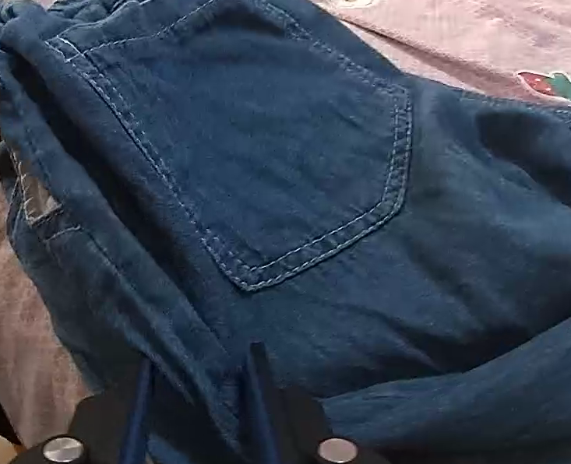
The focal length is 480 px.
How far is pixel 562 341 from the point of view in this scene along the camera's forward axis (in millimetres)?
106

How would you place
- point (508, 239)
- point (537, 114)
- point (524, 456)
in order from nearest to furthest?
1. point (524, 456)
2. point (508, 239)
3. point (537, 114)

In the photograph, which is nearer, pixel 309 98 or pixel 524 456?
pixel 524 456

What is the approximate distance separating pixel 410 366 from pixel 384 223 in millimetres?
44

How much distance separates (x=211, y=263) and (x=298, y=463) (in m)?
0.070

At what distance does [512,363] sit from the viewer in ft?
0.353

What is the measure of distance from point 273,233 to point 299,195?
0.016 meters

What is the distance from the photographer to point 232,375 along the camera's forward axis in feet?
0.384

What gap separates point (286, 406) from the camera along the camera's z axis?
0.297 ft

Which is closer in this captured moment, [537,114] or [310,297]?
[310,297]

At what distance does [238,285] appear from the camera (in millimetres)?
133

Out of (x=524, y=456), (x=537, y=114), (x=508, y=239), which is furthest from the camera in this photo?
(x=537, y=114)

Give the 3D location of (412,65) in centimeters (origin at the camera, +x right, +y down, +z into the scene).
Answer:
(6.8, -8.5, 23.2)

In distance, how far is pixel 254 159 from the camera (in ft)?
0.495

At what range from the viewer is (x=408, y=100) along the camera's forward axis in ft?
0.545

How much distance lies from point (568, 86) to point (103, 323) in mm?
266

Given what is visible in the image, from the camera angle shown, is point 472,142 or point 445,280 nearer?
point 445,280

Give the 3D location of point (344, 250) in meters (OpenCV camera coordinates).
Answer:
(0.017, 0.005, 0.139)

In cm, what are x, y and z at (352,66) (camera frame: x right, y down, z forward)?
(2.7, -6.2, 17.3)

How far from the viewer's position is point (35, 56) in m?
0.136

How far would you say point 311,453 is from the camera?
7.6 cm

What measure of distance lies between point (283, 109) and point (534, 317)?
4.08 inches

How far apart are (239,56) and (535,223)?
11.5cm
